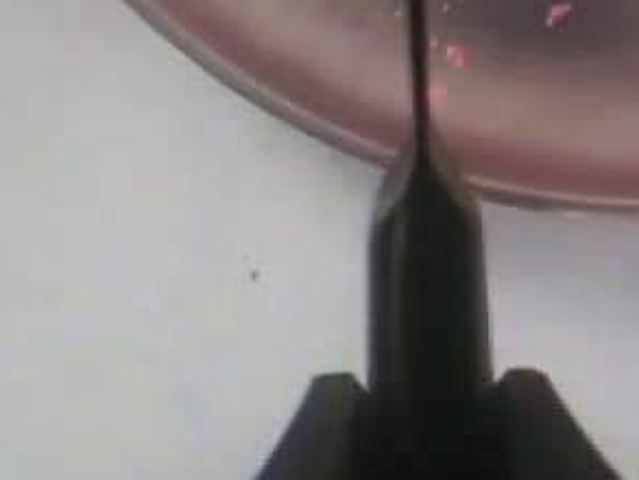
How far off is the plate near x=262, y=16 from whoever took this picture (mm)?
about 196 mm

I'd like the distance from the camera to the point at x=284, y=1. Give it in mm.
about 196 mm

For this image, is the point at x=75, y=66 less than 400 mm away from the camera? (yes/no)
yes

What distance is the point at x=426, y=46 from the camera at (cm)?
about 19.5 cm

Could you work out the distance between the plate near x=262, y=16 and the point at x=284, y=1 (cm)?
about 0.5 cm

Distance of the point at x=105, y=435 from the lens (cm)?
about 23.1 cm

